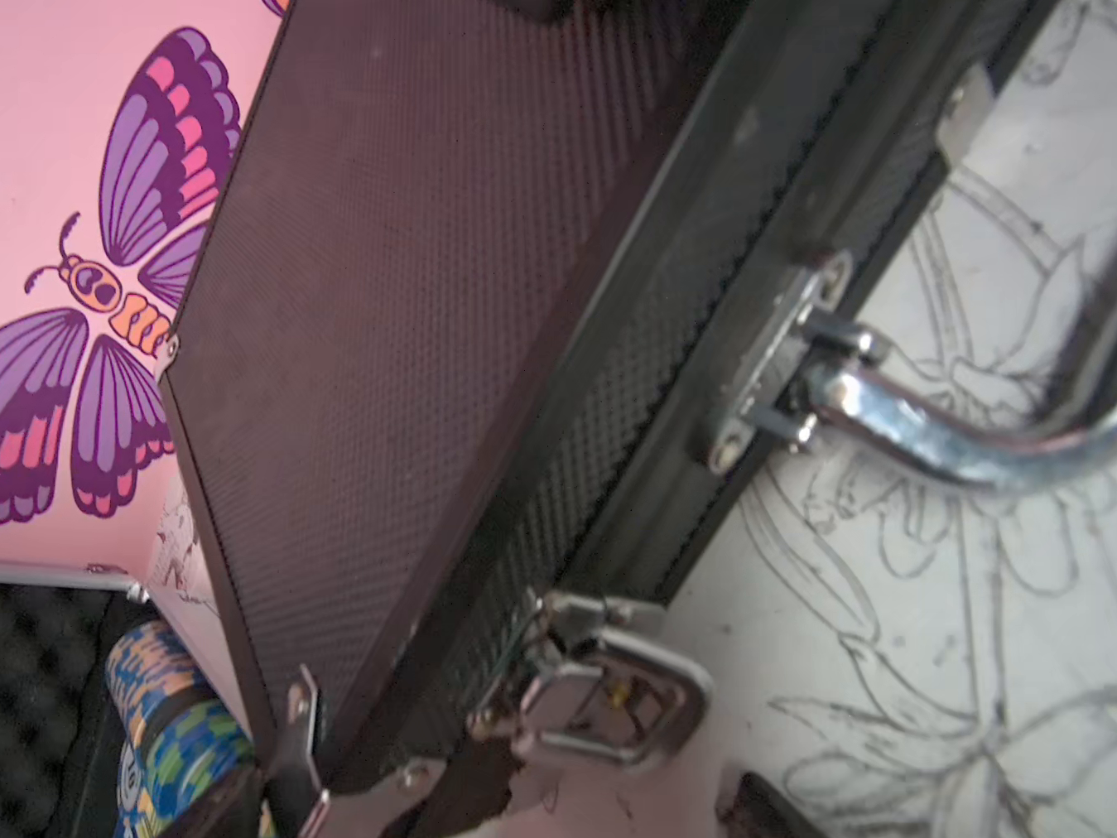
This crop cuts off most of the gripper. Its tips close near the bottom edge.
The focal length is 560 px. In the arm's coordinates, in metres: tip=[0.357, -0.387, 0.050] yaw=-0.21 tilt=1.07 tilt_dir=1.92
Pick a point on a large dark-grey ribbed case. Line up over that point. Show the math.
Large dark-grey ribbed case: pixel (517, 209)
Going straight down, the gripper lands at: (607, 785)
Offset right in the picture ≈ 0.034 m (as if seen from straight overhead; perspective puts the point's pixel left of the landing spot)
Offset up in the picture ≈ 0.078 m
Picture right, in the arm's axes = (cos(yaw), sin(yaw)) = (cos(-0.21), sin(-0.21)) = (0.978, -0.208)
Picture up, in the arm's axes = (-sin(yaw), cos(yaw)) = (0.208, 0.978)
Move = offset right × picture right + offset up × picture up = 0.034 × (0.978, -0.208) + 0.078 × (0.208, 0.978) = (0.049, 0.069) m
Target = tip + move = (0.357, -0.387) + (0.049, 0.069) = (0.406, -0.318) m
Length of the move = √(0.049² + 0.069²) = 0.085 m
Already lined up (within 0.02 m)? 0.085 ≥ 0.02, so no
